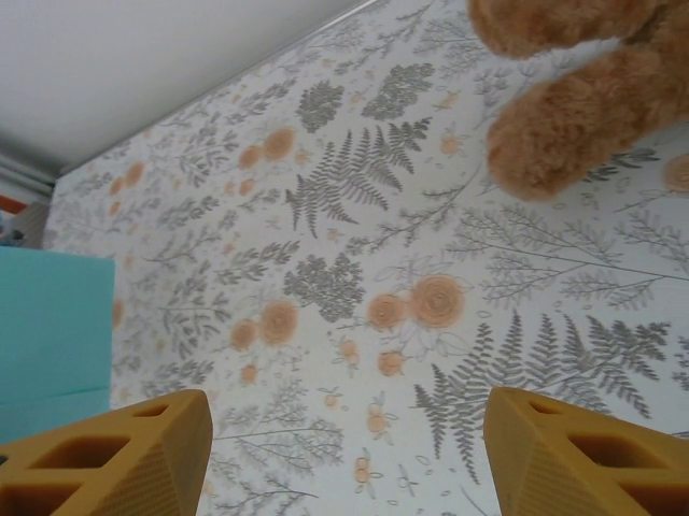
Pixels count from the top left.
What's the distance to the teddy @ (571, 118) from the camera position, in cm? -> 23 centimetres.
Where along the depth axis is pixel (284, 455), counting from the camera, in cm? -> 34 centimetres.
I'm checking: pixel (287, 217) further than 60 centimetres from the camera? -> No.
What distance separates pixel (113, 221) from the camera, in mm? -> 584 millimetres.
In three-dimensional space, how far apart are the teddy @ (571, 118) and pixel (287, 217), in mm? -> 260 millimetres.
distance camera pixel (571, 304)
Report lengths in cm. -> 27 centimetres.
